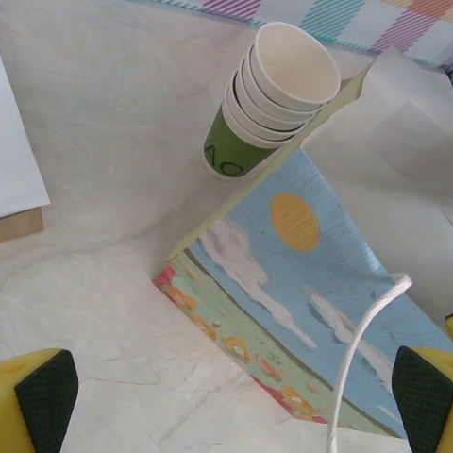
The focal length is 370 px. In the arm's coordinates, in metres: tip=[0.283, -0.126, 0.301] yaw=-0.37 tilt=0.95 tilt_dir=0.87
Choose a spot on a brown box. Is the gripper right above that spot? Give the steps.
Brown box: at (17, 226)
Going straight down, the gripper lands at: (102, 388)
Gap right in the picture ≈ -0.090 m
Gap up in the picture ≈ 0.128 m
Picture right, in the arm's axes = (cos(yaw), sin(yaw)) = (cos(-0.37), sin(-0.37)) = (0.932, -0.362)
Picture up, in the arm's axes = (-sin(yaw), cos(yaw)) = (0.362, 0.932)
Move = gap right × picture right + gap up × picture up = -0.090 × (0.932, -0.362) + 0.128 × (0.362, 0.932) = (-0.038, 0.152) m
New position = tip + move = (0.283, -0.126) + (-0.038, 0.152) = (0.245, 0.026) m
Distance to move = √((-0.038)² + 0.152²) = 0.157 m
Lined up (within 0.02 m)? 0.157 ≥ 0.02, so no
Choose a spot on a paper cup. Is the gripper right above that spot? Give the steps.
Paper cup: at (294, 70)
Going straight down, the gripper lands at: (102, 388)
Gap right in the picture ≈ 0.121 m
Gap up in the picture ≈ 0.275 m
Picture right, in the arm's axes = (cos(yaw), sin(yaw)) = (cos(-0.37), sin(-0.37)) = (0.932, -0.362)
Picture up, in the arm's axes = (-sin(yaw), cos(yaw)) = (0.362, 0.932)
Move = gap right × picture right + gap up × picture up = 0.121 × (0.932, -0.362) + 0.275 × (0.362, 0.932) = (0.212, 0.212) m
New position = tip + move = (0.283, -0.126) + (0.212, 0.212) = (0.495, 0.086) m
Distance to move = √(0.212² + 0.212²) = 0.300 m
Lined up (within 0.02 m)? 0.300 ≥ 0.02, so no
